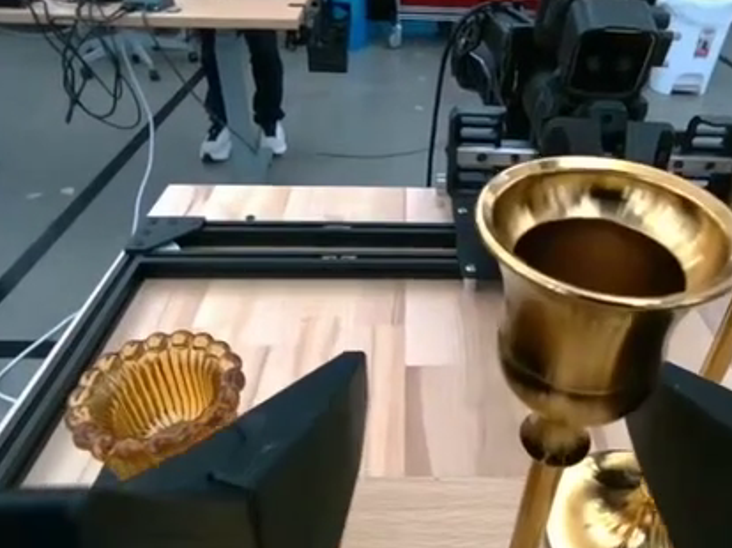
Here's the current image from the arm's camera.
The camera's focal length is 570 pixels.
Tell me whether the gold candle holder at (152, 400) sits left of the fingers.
Yes
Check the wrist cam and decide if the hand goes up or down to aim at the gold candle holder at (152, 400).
Should be down.
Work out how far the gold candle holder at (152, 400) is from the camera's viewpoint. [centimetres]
14.5 cm, roughly.
